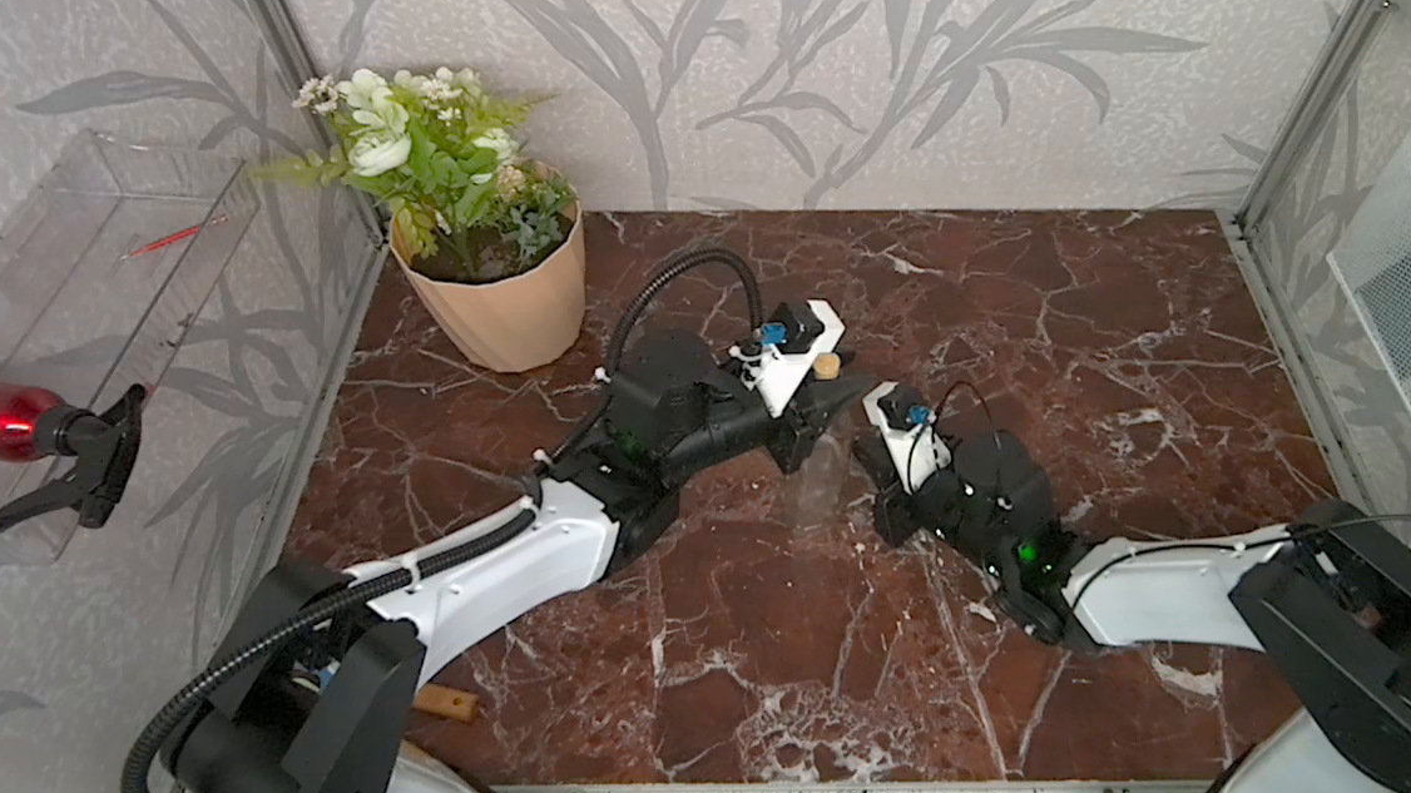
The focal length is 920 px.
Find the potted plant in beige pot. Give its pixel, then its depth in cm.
(486, 236), 98.5 cm
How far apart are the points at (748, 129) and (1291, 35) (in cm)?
64.6
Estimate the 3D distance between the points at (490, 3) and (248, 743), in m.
0.803
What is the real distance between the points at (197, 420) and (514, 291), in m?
0.335
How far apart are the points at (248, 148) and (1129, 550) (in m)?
0.957
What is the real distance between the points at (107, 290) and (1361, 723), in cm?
94.8
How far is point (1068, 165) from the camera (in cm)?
122.0
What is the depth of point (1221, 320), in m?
1.129
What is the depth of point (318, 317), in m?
1.150
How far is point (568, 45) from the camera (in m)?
1.074
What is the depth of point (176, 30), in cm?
88.1
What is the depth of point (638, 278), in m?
1.172
